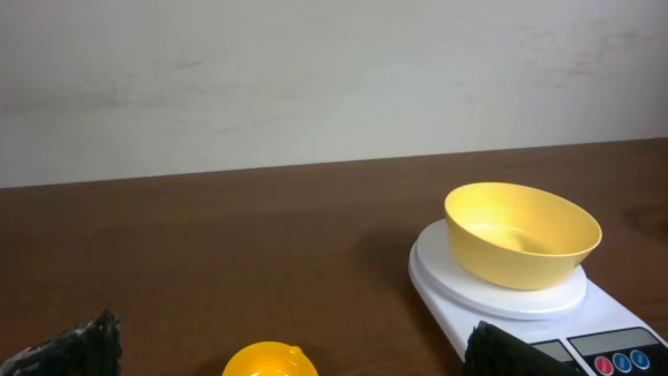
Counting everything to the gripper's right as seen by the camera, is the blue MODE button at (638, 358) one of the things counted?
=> yes
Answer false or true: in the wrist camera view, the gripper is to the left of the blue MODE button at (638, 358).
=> true
